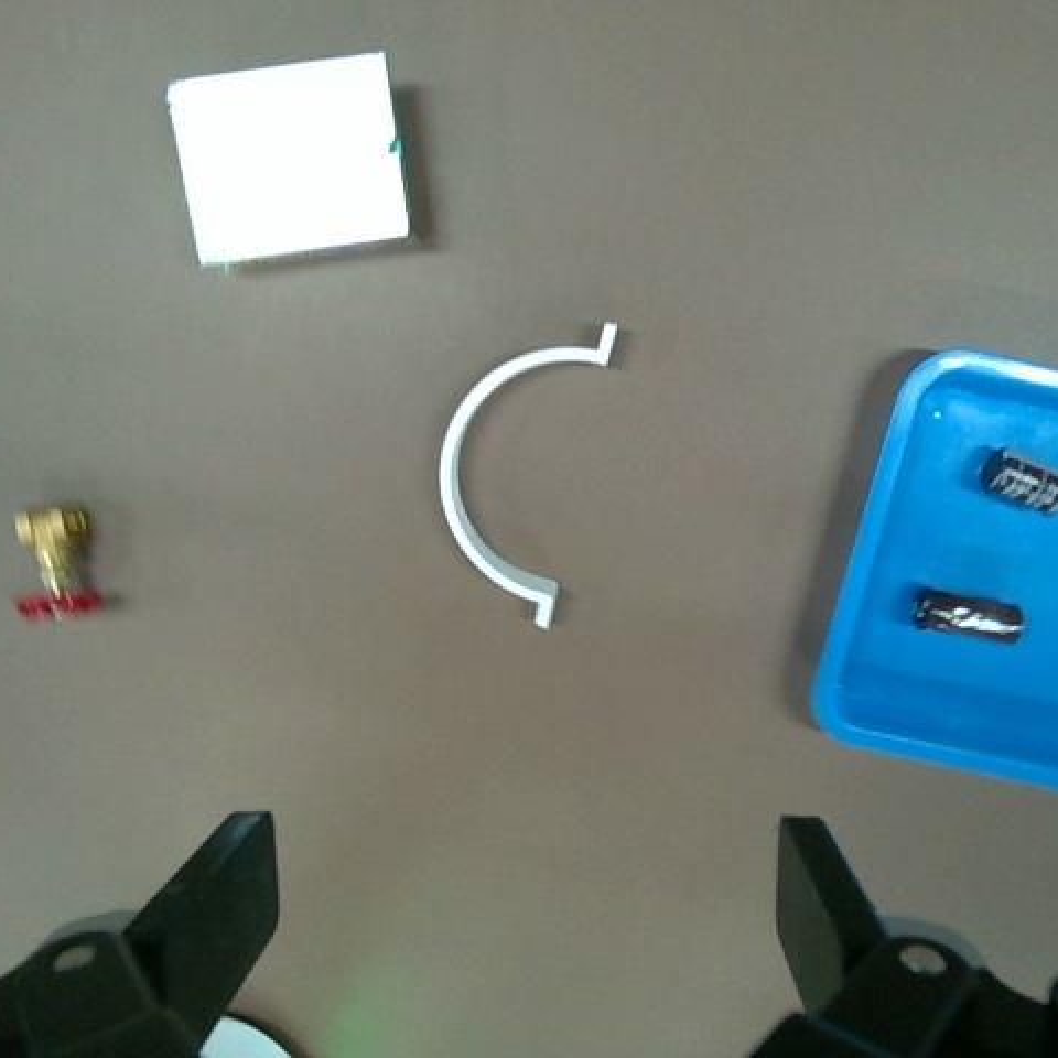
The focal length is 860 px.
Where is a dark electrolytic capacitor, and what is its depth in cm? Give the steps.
Location: (942, 611)
Endpoints: (914, 606), (1023, 625)
Apparent size = √((1023 - 914)² + (625 - 606)²) = 111 px
True size ≈ 6.9 cm
Distance = focal length × true size / apparent size = 860 × 6.9 / 111 = 53.5 cm
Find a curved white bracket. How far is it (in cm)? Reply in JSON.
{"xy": [508, 574], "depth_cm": 56.4}
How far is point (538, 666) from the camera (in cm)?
59.7
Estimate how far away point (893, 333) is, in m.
0.54
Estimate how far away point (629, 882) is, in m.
0.63
